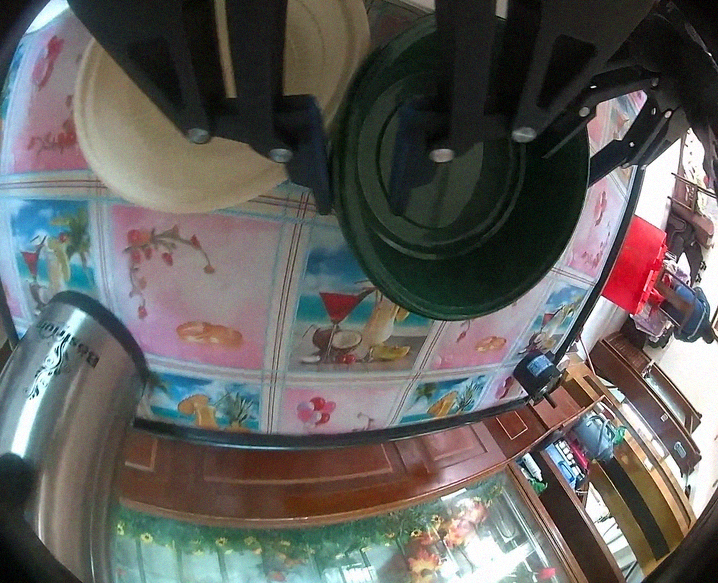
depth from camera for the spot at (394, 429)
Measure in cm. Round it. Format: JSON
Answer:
{"answer_cm": 32}
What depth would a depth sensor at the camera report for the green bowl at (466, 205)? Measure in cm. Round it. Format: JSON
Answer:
{"answer_cm": 18}
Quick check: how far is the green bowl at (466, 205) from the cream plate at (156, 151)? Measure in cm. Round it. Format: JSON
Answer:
{"answer_cm": 19}
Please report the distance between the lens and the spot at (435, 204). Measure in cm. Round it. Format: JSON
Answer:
{"answer_cm": 18}
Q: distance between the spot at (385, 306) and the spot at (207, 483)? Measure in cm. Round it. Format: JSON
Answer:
{"answer_cm": 89}
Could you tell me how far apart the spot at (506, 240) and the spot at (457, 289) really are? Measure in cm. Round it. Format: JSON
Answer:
{"answer_cm": 6}
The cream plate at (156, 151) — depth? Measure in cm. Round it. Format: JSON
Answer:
{"answer_cm": 9}
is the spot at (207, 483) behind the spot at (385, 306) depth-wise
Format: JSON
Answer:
{"answer": true}
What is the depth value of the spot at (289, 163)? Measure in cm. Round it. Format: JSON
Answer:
{"answer_cm": 8}
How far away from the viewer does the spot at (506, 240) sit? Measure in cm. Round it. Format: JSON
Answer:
{"answer_cm": 18}
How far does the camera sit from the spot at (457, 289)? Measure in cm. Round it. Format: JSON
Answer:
{"answer_cm": 17}
